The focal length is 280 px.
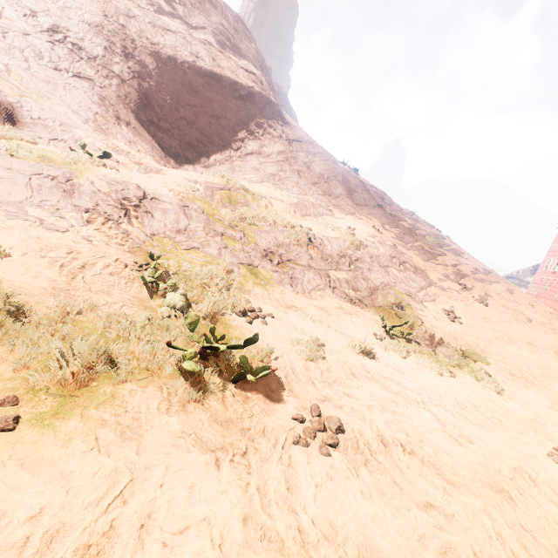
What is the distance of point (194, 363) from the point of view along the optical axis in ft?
10.2

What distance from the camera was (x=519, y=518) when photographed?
2732 millimetres

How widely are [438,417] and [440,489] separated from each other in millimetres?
1551

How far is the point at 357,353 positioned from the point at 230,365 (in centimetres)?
284

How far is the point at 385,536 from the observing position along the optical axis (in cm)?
213

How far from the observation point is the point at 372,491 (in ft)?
8.20

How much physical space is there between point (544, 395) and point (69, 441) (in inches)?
358

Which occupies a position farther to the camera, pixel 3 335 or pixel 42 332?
pixel 42 332

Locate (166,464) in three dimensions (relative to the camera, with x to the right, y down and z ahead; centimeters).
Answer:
(-86, 140, 212)

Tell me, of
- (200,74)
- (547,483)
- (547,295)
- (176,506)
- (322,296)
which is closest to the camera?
(176,506)

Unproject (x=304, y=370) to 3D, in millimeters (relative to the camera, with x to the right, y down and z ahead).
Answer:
(382, 1355, 4148)

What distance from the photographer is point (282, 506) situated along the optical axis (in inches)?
82.6

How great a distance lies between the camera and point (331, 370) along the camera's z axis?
4445mm

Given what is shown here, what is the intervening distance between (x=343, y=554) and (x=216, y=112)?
16919 mm

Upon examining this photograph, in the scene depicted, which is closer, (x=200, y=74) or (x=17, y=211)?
(x=17, y=211)

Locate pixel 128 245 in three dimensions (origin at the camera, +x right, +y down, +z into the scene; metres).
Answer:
(-3.06, -0.68, 5.68)

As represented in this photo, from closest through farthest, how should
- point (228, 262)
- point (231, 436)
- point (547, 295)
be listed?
point (231, 436) → point (228, 262) → point (547, 295)

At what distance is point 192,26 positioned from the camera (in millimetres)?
23844

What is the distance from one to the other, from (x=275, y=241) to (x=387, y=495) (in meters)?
6.86

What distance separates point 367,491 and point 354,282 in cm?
702

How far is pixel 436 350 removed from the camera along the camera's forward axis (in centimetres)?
694

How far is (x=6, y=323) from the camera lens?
2844mm

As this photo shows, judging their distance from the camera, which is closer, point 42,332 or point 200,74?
point 42,332
